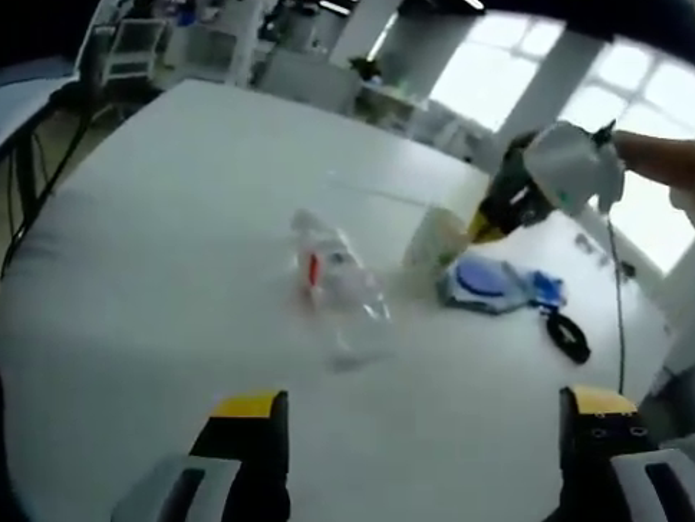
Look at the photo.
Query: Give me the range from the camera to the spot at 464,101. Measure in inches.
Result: 133.4
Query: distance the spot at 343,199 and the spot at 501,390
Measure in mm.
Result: 372
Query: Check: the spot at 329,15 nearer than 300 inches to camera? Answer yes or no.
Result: Yes.
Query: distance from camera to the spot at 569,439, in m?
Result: 0.064
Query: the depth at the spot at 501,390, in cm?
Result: 28.6
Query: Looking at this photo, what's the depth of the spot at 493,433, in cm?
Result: 23.7
